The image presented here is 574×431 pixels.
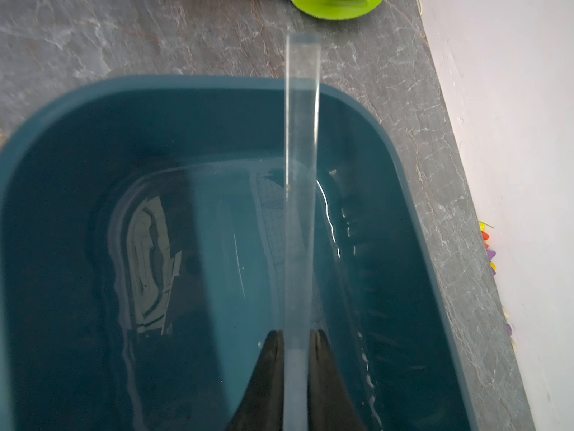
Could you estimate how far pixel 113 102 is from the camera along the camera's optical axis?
0.083 m

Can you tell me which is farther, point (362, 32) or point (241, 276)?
point (362, 32)

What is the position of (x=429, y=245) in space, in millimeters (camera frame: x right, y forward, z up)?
(134, 224, -26)

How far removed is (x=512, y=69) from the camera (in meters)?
0.219

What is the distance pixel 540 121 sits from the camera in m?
0.208

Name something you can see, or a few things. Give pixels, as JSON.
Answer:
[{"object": "clear straight ruler", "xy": [300, 149]}, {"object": "box", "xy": [169, 85]}]

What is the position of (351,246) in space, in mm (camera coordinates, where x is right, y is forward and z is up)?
(45, 168, -20)

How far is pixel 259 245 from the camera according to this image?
0.157 meters

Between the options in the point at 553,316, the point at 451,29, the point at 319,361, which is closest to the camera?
the point at 319,361

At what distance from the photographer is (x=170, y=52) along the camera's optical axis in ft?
0.536

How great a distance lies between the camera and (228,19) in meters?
0.183

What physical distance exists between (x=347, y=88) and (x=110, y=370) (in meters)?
0.247

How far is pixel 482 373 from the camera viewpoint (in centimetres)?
22.3

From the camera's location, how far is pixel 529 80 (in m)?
0.210

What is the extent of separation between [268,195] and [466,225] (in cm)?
22.1

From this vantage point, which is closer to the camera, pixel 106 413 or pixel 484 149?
pixel 106 413

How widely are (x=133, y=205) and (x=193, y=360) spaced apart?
0.282 feet

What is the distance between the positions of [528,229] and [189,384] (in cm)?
30.8
